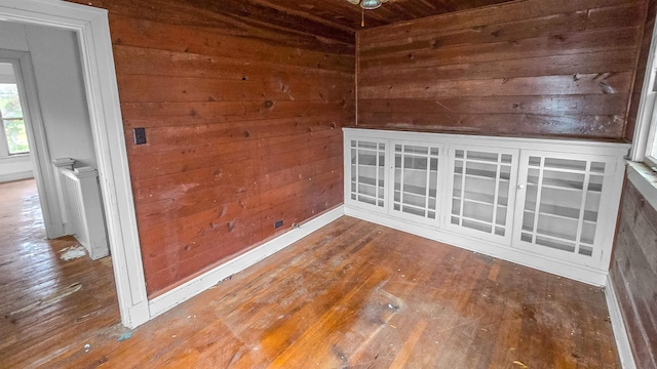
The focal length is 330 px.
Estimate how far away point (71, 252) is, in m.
3.150
